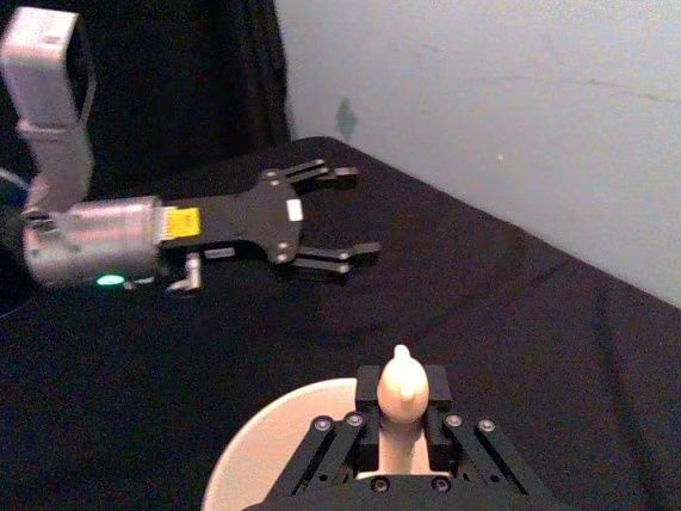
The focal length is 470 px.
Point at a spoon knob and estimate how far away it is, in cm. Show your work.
Pixel: (401, 385)
Edges: (377, 385), (428, 385)
Apparent size = 428 - 377 = 51 px
True size ≈ 1.5 cm
Depth = focal length * true size / apparent size = 470 * 1.5 / 51 = 13.8 cm
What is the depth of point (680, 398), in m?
0.339
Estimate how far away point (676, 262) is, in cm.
41.3
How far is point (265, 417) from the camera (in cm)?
26.7
